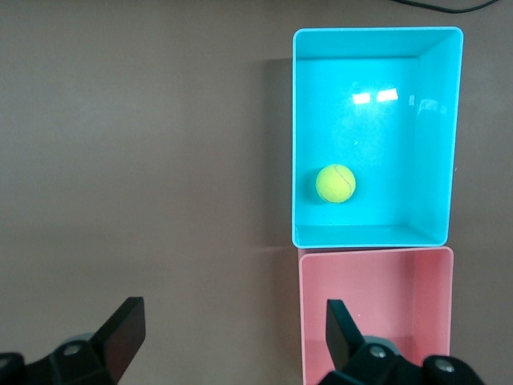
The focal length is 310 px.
Which word should not go in the gap of 'in real life, the tennis ball is ___ than the blue bin at (377, 90)', bigger or smaller? Answer: bigger
If the robot grabbed at the view's centre and missed the tennis ball, which way should the next attempt move, right or left? Answer: right
Scanned at equal distance, which of the tennis ball or the blue bin at (377, 90) would fill fewer pixels of a time-of-flight sensor's image? Answer: the tennis ball
If the camera pans steadily, which direction, left or right, keeps the tennis ball in view the longest? Answer: right
After a pan to centre the blue bin at (377, 90) that stops halfway, on which side of centre does the blue bin at (377, 90) remain, right or left? Answer: right
